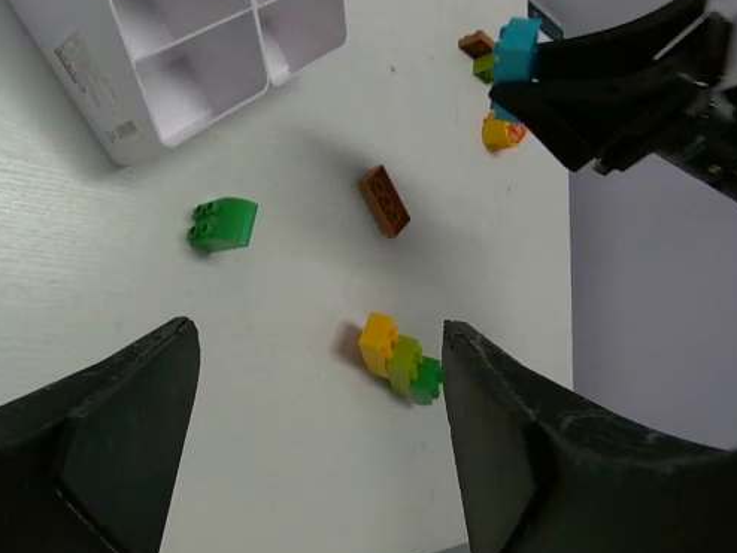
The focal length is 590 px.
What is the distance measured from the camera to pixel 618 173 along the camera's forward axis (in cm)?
88.2

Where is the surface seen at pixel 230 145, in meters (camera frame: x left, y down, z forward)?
(0.107, -0.101, 0.446)

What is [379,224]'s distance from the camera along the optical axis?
55.9cm

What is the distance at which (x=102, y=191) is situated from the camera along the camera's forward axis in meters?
0.371

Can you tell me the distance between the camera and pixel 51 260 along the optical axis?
1.135 ft

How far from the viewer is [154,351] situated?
114 millimetres

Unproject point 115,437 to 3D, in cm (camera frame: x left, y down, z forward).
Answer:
(4.2, 2.6, 9.4)

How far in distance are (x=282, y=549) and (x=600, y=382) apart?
57.6cm

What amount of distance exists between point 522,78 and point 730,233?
543mm

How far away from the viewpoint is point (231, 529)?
1.391 ft

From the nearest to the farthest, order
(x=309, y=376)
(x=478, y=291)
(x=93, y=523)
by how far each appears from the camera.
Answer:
(x=93, y=523)
(x=309, y=376)
(x=478, y=291)

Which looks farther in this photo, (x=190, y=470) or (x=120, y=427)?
(x=190, y=470)

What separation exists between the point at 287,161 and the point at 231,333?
15.1cm

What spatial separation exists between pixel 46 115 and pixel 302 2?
0.195 meters

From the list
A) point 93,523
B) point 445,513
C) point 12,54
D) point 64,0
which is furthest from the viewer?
point 445,513

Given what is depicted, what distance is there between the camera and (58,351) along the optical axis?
34.6 cm

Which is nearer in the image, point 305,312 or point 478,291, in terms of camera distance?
point 305,312

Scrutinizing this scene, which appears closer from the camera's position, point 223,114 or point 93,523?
point 93,523

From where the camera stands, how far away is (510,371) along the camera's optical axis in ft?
0.348

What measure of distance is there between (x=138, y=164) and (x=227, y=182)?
0.072 m

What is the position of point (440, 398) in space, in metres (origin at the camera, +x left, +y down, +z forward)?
(-0.074, 0.127, 0.612)

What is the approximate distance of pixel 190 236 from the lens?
16.30 inches

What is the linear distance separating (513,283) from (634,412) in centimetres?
27.7
